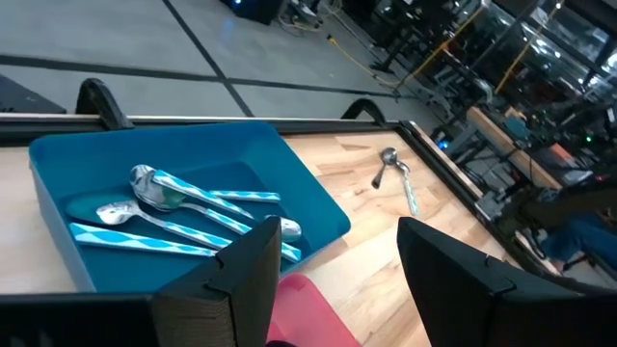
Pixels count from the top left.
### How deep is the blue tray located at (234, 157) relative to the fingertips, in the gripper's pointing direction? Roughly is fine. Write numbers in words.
Thirty centimetres

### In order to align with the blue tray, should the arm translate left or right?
Left

